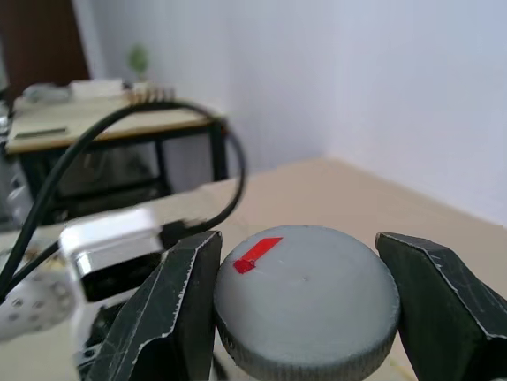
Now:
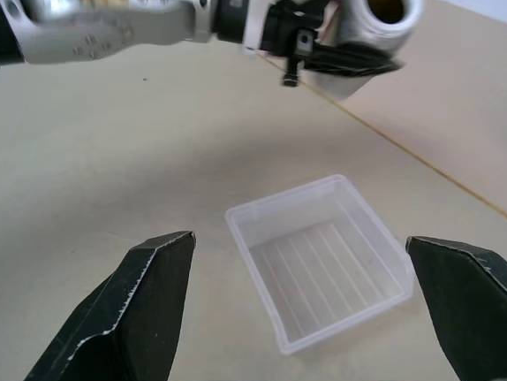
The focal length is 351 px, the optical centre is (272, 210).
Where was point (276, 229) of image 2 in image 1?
out of view
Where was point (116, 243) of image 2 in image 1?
out of view
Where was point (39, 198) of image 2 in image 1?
out of view
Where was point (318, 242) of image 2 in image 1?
out of view
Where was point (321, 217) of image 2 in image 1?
out of view
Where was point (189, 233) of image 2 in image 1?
on the gripper
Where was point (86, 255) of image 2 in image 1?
out of view
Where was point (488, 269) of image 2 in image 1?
on the gripper
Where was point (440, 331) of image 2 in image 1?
on the gripper
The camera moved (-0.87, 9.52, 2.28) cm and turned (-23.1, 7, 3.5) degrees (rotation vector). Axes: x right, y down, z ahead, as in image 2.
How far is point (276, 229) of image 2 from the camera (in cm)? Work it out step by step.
Same point in image 1: out of view, so can't triangulate
Depth ≈ 28.7 cm
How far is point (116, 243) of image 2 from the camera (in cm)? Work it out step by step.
Same point in image 1: out of view, so can't triangulate
Depth ≈ 28.6 cm
